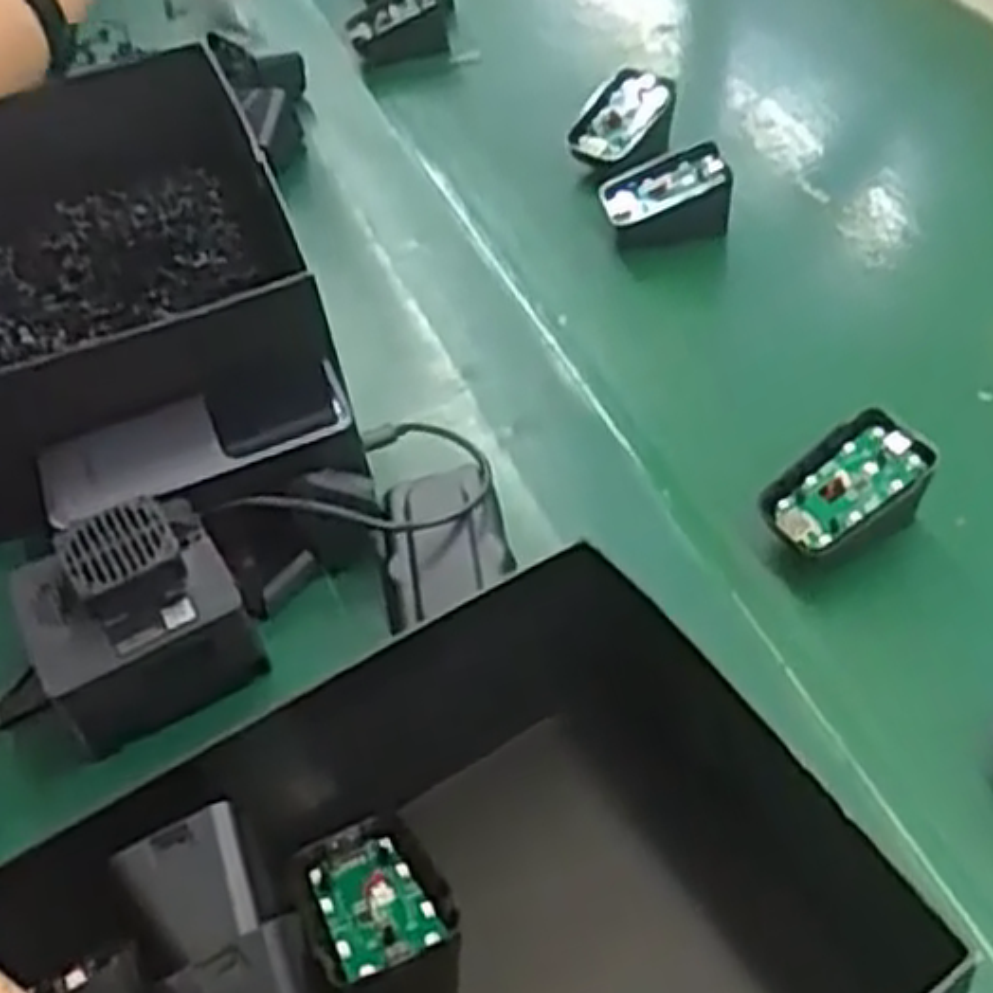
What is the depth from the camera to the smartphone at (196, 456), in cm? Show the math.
Opposite edges: (42, 496), (342, 383)
Actual size across the line of sight ≈ 13.6 cm
Apparent size = √((342 − 42)² + (496 − 383)²) = 321 px
Focal length ≈ 1260 px
Distance = focal length × actual size / apparent size = 1260 × 13.6 / 321 = 53.4 cm
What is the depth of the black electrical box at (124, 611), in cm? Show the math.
Opposite edges: (31, 670), (231, 572)
Actual size across the line of sight ≈ 8.7 cm
Apparent size = √((231 − 31)² + (670 − 572)²) = 223 px
Distance = focal length × actual size / apparent size = 1260 × 8.7 / 223 = 49.2 cm
